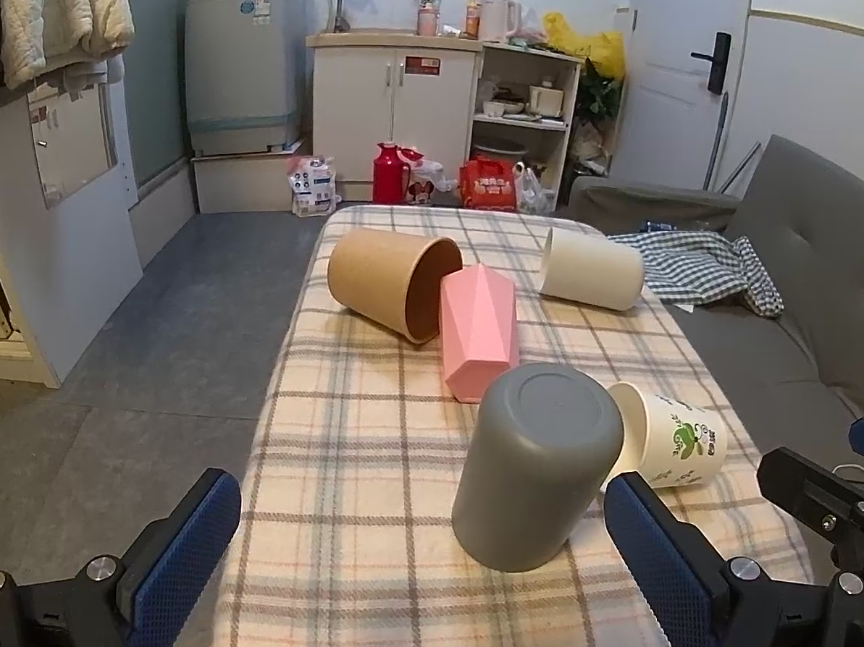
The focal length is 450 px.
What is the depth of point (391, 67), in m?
1.623
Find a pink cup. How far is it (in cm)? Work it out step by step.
Position in the image: (479, 331)
Edge pixels: (440, 335), (517, 331)
Size in the image = √((517 - 440)² + (335 - 331)²) = 77 px
True size ≈ 5.6 cm
Depth = focal length · true size / size in the image = 450 · 5.6 / 77 = 32.7 cm
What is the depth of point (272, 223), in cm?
179.4
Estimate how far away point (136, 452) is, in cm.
83.1
